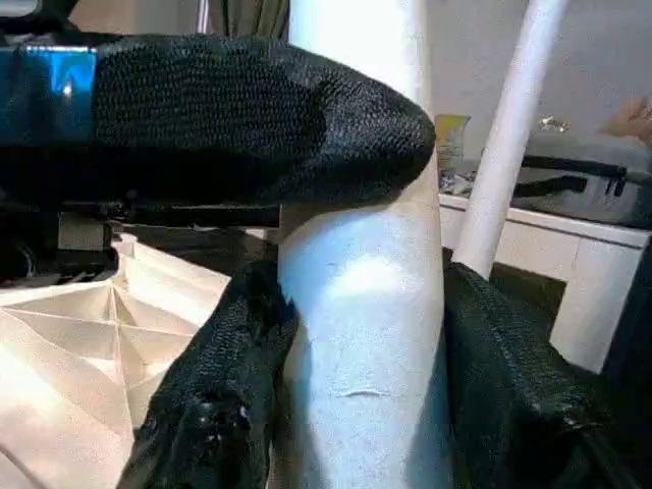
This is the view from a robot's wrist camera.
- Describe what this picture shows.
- Black textured gripper fingers surround a thick white pole, with a thinner white pole, a pale folded or faceted object and a cluttered surface behind.
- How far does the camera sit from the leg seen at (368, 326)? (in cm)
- Approx. 8.8 cm.
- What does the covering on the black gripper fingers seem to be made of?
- Textured woven fabric or rubber
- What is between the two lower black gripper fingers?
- A thick white pole-like piece is between them.
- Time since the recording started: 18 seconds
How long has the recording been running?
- 18 seconds
